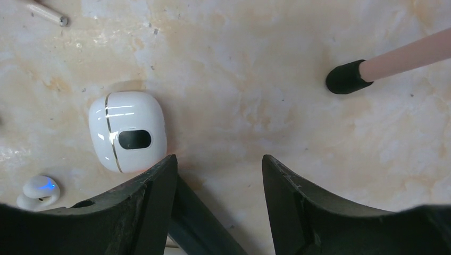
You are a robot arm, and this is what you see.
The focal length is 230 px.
### Work out how far left or right the white stemmed earbud @ <40, 196> is from the claw.
Left by 0.126m

### how far away is the white stemmed earbud @ <40, 196> from the camera in this shot
0.158m

### Distance of the white charging case @ <127, 130> from the lens?
0.137m

### In this wrist-cam shot, is the white charging case @ <127, 130> on the left or the right side of the fingers?
Left

